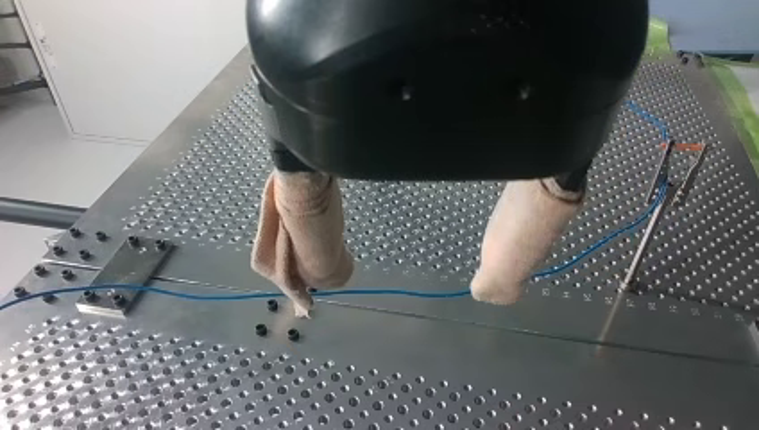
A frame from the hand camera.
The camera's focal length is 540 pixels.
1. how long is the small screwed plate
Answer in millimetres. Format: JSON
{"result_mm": 102}
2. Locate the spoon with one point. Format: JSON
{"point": null}
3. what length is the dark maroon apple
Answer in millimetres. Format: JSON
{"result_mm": null}
